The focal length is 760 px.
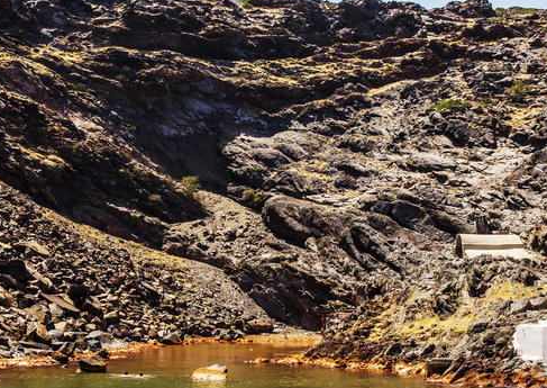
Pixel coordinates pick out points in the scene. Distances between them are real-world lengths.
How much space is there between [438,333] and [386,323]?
9.10 m

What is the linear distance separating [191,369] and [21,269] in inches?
909

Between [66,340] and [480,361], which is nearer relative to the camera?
[480,361]

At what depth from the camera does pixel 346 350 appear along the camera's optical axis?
7509cm

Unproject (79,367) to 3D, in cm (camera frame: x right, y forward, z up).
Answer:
(-1616, 6368, -1440)

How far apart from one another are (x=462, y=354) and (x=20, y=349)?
37.3 metres

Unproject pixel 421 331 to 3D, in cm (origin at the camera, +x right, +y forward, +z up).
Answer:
(1360, 6950, -1257)

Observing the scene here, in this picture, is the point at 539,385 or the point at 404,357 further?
the point at 404,357

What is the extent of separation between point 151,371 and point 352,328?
76.0 ft

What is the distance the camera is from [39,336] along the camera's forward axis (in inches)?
2742

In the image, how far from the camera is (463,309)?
68535mm

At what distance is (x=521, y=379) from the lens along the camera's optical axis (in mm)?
53074

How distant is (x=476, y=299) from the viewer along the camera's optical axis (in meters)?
69.1

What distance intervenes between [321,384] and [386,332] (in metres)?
17.7

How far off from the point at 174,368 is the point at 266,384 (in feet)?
41.1

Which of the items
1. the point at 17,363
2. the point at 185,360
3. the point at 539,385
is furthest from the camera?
the point at 185,360

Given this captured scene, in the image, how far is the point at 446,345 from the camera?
209 ft

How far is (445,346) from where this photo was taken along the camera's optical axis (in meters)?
63.7

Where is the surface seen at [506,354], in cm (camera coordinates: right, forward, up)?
(1709, 5549, -1180)

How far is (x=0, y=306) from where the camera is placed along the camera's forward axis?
7063 cm

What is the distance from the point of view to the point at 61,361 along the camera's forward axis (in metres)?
66.6

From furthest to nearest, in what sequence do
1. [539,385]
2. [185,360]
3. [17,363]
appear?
1. [185,360]
2. [17,363]
3. [539,385]

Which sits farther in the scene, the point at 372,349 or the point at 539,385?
the point at 372,349
